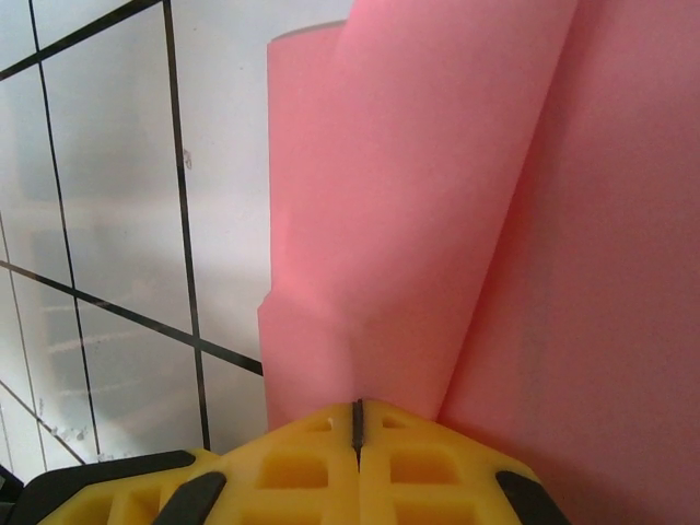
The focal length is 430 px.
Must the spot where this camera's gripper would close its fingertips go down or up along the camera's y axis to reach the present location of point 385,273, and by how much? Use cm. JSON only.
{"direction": "up", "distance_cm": 3.3}

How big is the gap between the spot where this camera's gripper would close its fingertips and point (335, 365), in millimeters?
14

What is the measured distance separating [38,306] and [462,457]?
9.91 inches

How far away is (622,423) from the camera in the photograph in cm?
6.3

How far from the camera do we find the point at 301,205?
9.6cm

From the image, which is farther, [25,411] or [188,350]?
[25,411]

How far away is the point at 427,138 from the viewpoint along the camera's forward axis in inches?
2.89

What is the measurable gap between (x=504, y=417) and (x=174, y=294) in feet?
0.35

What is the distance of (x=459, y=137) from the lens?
70 millimetres

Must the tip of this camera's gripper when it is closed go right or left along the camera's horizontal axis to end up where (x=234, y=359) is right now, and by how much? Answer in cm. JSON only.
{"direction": "left", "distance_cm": 3.5}

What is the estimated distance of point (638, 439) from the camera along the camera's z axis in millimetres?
62

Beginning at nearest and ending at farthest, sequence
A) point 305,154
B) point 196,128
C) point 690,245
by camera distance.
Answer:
point 690,245, point 305,154, point 196,128

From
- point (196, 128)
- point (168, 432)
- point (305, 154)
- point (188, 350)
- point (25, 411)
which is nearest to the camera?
point (305, 154)

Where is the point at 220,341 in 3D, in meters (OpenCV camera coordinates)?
(-0.038, 0.022, 0.127)

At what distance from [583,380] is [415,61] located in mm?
58

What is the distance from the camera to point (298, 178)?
0.313 ft

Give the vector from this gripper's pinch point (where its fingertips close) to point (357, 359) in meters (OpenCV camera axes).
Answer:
(0.000, -0.015, 0.000)

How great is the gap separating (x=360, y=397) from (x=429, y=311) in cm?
2.8

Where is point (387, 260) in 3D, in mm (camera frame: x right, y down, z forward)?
(7, -1, 83)

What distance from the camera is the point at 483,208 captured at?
6.9 centimetres

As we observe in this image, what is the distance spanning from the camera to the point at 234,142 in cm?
10.8

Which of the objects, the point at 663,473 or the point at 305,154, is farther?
the point at 305,154

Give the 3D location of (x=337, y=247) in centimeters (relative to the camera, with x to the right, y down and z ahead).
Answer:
(-0.3, -0.4, 9.1)

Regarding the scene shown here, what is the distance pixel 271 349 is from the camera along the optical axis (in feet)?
0.37

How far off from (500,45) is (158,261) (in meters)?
0.12

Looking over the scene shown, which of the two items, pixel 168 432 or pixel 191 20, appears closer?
pixel 191 20

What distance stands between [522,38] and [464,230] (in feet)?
0.10
